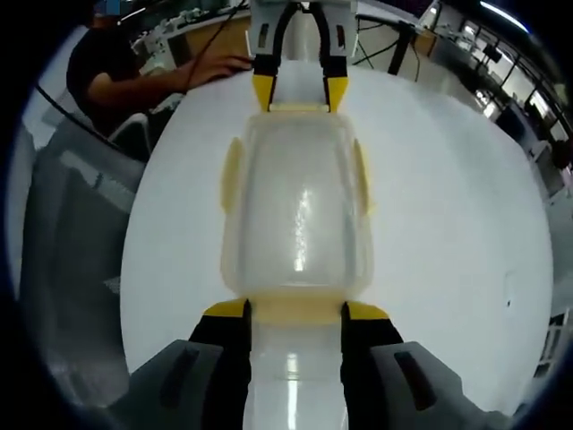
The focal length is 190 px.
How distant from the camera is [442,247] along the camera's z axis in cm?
16.9

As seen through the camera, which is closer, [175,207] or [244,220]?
[244,220]

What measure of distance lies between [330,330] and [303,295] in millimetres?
60

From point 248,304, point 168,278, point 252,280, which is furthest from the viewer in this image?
point 168,278

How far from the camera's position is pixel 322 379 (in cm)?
12.8

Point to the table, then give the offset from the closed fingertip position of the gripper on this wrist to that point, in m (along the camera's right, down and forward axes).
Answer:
(448, 206), offset (0.186, -0.070, 0.059)

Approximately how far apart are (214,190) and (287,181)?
92mm

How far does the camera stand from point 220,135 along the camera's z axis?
0.219 metres

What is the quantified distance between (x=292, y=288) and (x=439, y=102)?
477 mm

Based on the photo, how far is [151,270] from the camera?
16.0 cm

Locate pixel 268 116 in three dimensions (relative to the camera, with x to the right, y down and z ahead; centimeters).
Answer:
(-2.8, -10.4, 17.6)

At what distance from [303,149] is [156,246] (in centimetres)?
18.9

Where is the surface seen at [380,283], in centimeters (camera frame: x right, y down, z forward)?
(8.1, 6.2, 15.9)

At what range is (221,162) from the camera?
20.4cm

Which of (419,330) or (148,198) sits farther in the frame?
(148,198)

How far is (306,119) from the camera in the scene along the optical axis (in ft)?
0.578

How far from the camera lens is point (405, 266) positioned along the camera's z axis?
16.4 cm

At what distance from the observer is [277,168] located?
0.505 ft
